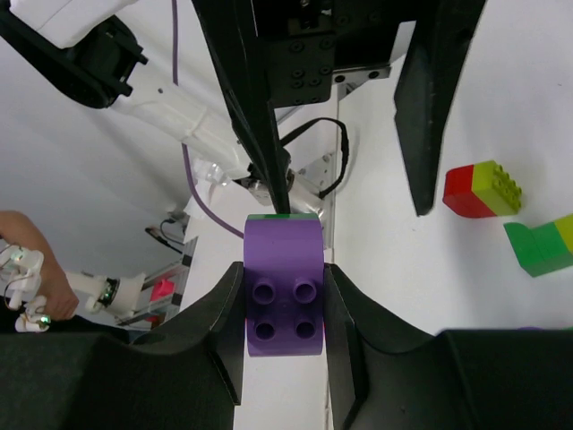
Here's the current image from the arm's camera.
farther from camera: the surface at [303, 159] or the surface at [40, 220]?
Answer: the surface at [40, 220]
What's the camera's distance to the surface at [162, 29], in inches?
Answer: 30 in
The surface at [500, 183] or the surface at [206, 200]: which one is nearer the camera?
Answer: the surface at [500, 183]
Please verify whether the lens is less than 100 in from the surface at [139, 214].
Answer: yes
